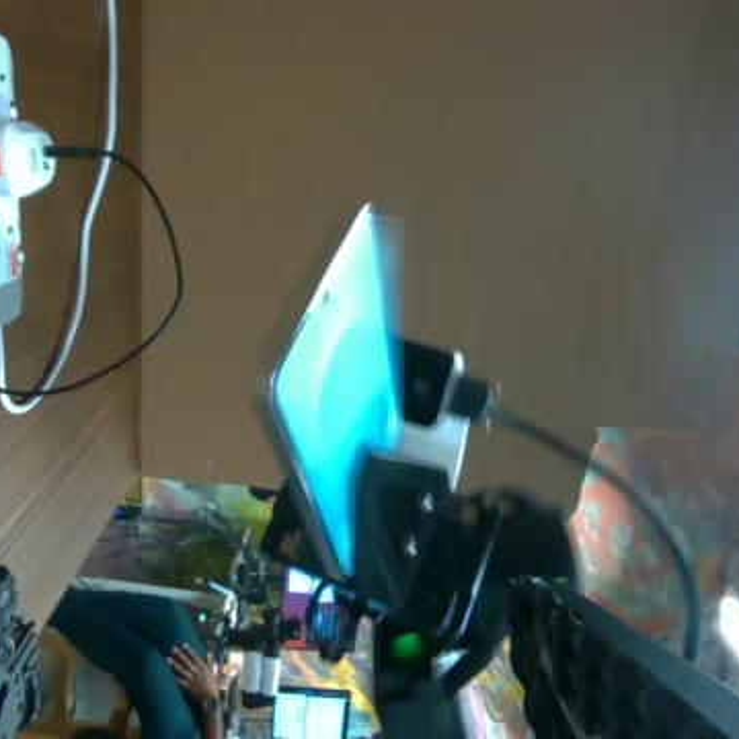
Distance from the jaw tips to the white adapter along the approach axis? 380 millimetres
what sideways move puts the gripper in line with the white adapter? 180 millimetres left
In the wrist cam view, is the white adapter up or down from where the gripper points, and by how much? 3 millimetres up
